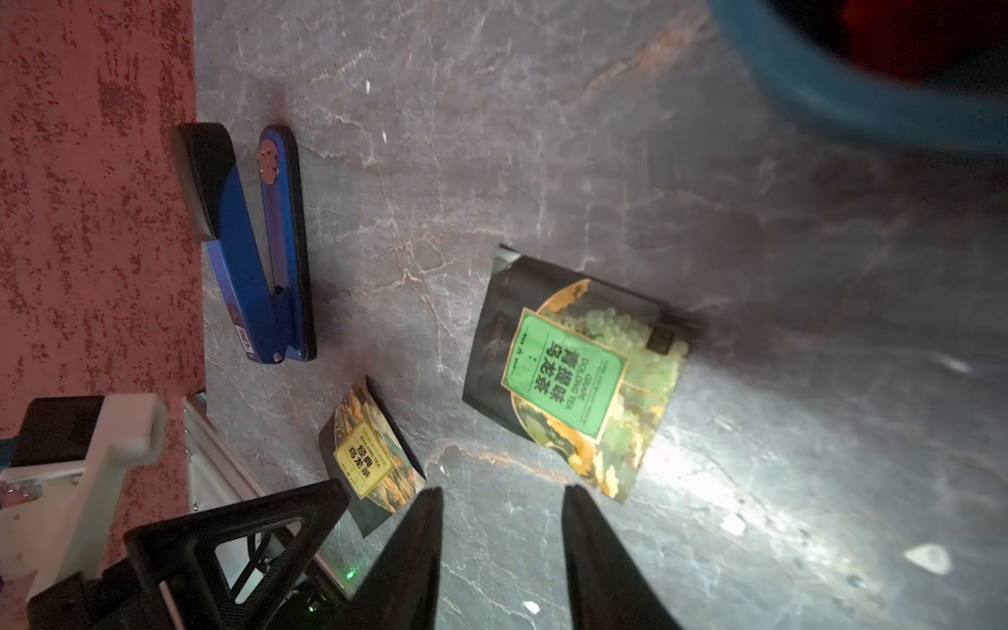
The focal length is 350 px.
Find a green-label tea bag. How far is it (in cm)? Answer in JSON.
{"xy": [573, 370], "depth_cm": 15.1}
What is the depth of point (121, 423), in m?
0.18
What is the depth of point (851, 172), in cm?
10.2
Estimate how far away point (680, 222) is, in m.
0.13
